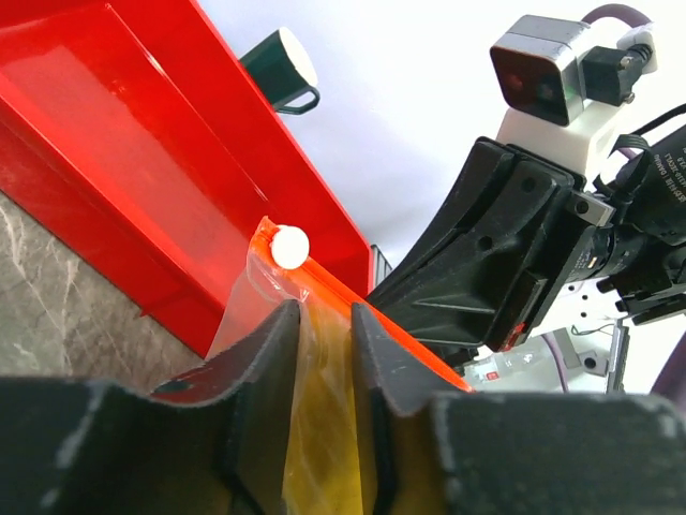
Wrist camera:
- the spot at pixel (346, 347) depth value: 14.3 cm
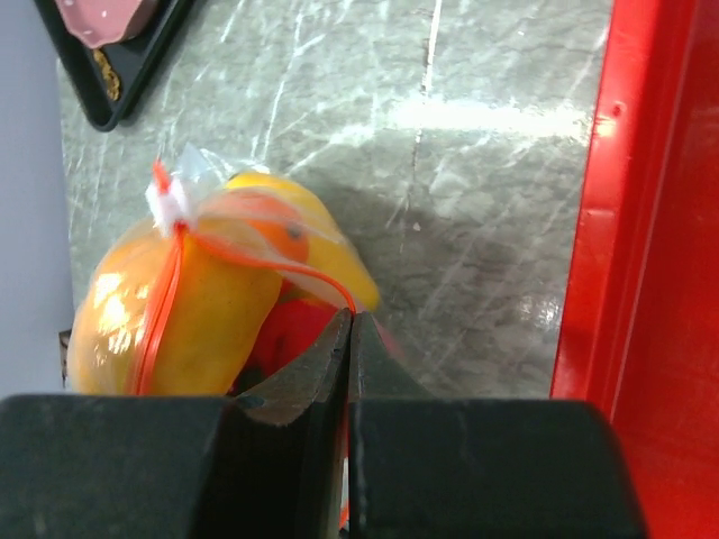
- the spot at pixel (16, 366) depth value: 61.3 cm
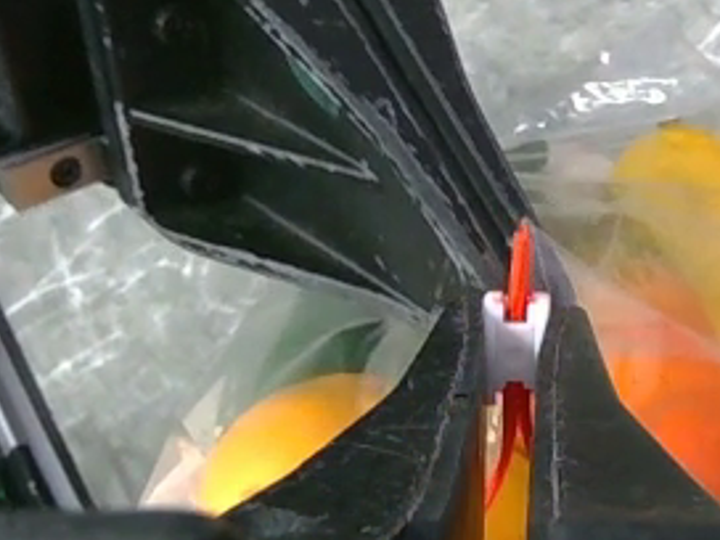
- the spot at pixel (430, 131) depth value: 15.7 cm
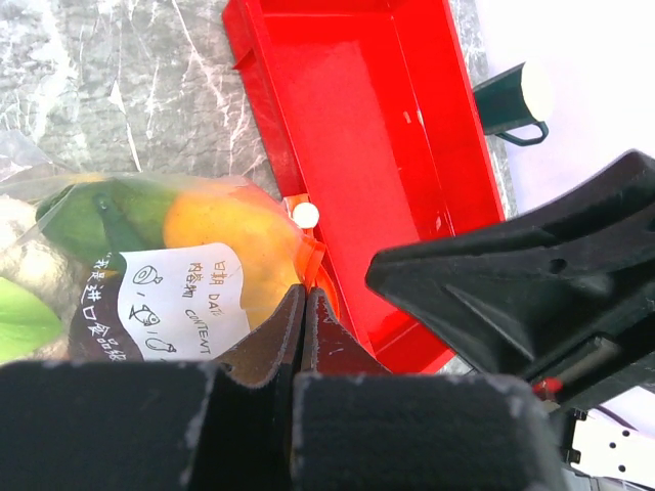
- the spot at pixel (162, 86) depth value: 36.0 cm
